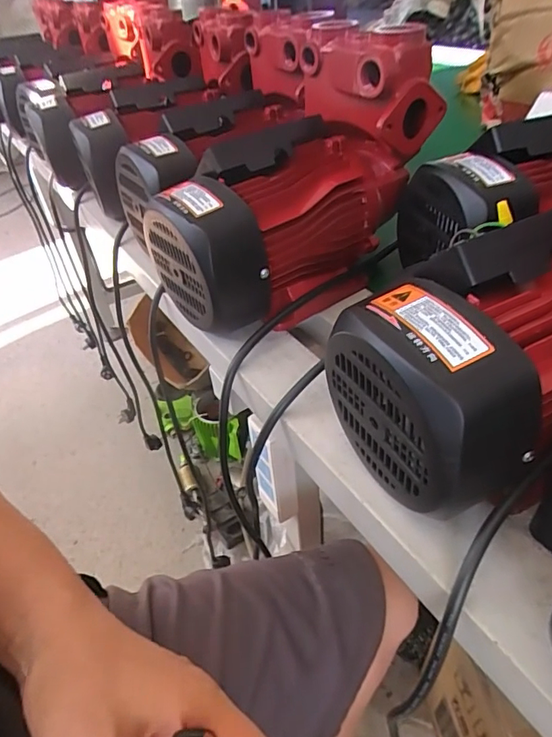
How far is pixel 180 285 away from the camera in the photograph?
40.9 cm

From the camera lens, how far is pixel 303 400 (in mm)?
362

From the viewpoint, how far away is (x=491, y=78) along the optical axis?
0.678 metres

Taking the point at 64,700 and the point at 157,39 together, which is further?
the point at 157,39

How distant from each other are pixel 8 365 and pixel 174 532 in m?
0.918

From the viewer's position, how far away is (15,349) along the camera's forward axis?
5.506 feet

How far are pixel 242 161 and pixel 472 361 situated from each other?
26.2cm

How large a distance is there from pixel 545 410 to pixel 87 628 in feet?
0.858

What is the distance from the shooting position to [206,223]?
356mm

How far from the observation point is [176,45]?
24.97 inches

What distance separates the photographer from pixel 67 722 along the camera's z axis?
221 mm

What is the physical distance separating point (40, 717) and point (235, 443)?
0.930 metres

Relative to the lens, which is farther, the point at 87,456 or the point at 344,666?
the point at 87,456

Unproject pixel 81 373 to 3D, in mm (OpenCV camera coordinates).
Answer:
(-639, 16, 1571)

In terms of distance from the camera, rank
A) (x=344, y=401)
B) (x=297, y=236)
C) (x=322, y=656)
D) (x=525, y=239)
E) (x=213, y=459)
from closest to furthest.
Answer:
(x=525, y=239), (x=344, y=401), (x=297, y=236), (x=322, y=656), (x=213, y=459)

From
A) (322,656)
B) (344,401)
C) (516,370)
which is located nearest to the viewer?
(516,370)

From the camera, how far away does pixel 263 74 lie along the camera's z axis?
50.9cm

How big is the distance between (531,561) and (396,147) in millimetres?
326

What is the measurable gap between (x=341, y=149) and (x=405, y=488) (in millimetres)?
307

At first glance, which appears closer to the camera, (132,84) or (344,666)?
(344,666)

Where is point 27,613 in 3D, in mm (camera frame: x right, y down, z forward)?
(-138, 135, 265)

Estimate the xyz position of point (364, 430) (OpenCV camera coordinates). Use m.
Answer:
(0.053, 0.037, 0.286)

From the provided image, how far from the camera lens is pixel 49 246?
1.420 meters
